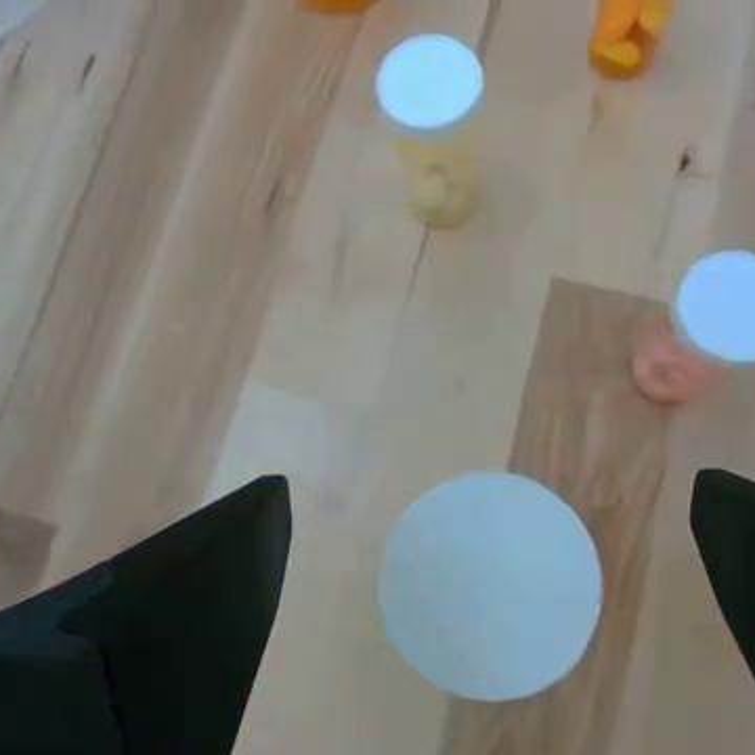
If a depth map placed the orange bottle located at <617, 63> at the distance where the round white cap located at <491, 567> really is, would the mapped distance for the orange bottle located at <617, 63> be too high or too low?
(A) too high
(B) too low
B
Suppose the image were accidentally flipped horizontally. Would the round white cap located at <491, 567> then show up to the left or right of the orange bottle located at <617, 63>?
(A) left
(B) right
B
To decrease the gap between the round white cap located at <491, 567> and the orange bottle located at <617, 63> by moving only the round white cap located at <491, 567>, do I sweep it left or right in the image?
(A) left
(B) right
B
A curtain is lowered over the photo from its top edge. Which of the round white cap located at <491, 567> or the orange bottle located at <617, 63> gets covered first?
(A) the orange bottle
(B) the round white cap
A
